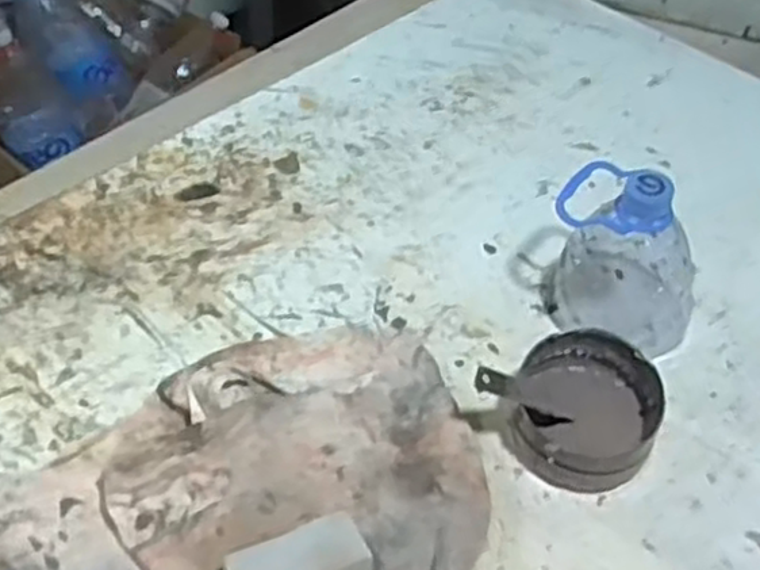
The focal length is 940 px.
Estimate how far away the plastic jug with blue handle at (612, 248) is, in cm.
64.1
